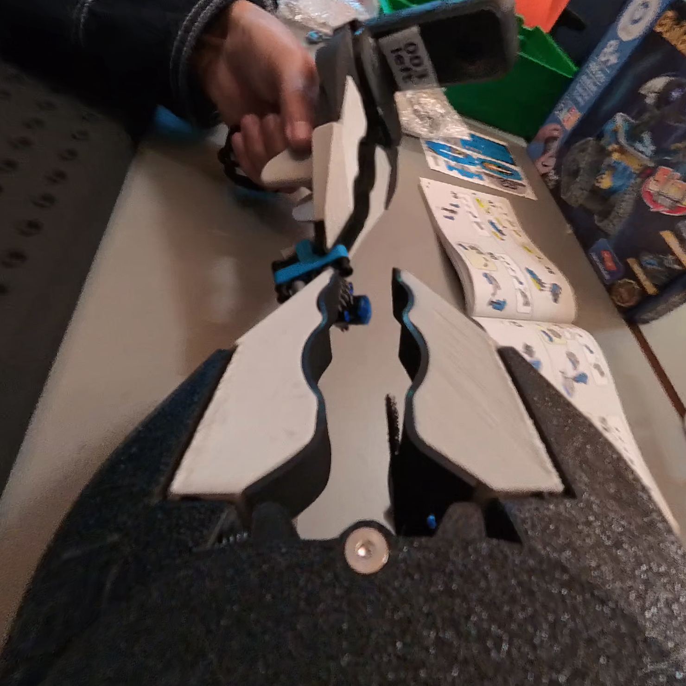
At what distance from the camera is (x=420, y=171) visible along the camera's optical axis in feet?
1.346

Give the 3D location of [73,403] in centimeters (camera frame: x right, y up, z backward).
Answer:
(-12.9, -2.7, -19.7)

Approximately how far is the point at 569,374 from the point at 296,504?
1.007 ft

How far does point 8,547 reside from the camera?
16.7 centimetres

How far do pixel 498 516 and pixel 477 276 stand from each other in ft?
0.940

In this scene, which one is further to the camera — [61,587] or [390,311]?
[390,311]

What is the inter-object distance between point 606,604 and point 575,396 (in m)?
0.302

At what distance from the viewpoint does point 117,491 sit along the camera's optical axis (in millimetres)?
69

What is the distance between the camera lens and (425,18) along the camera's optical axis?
0.656 ft

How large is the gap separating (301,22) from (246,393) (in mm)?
598

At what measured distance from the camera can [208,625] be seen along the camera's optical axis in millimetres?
49

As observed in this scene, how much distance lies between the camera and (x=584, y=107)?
17.18 inches

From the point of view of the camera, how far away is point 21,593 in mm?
162

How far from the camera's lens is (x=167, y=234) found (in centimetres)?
25.9

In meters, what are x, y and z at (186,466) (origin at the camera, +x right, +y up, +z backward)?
(-0.027, -0.021, -0.071)

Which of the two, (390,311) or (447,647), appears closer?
(447,647)
